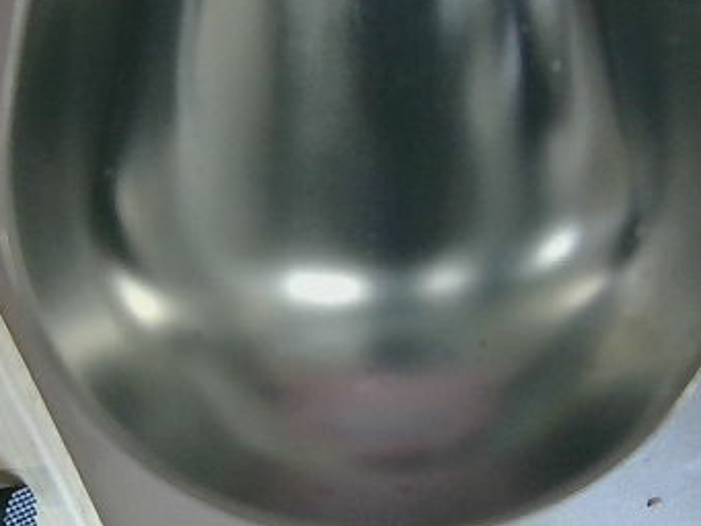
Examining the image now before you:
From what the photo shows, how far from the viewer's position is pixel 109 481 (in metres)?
0.46

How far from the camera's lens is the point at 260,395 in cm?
15.3

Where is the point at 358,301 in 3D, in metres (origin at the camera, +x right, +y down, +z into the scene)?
(0.001, 0.006, 0.154)

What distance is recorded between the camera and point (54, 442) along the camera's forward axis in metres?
0.43

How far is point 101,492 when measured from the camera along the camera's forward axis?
0.47 m

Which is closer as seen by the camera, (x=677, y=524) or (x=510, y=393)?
(x=510, y=393)

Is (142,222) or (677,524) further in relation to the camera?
(677,524)

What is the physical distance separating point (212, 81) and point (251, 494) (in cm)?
6.9

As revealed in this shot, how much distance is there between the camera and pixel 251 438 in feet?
0.50

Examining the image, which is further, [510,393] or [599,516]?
[599,516]

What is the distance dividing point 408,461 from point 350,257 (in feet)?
0.11

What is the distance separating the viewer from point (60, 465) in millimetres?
433

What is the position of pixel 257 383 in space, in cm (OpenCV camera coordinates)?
(-1.5, 1.9, 15.3)

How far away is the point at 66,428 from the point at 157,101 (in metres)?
0.30

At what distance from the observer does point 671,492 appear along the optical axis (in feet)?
1.44

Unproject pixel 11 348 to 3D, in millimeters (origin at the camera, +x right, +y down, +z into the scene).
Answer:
(-142, 36, 389)

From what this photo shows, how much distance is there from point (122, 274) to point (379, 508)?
58 mm

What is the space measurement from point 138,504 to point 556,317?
355 millimetres

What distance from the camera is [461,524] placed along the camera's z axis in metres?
0.17

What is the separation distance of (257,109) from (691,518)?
37.1cm

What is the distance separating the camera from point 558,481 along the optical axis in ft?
0.60
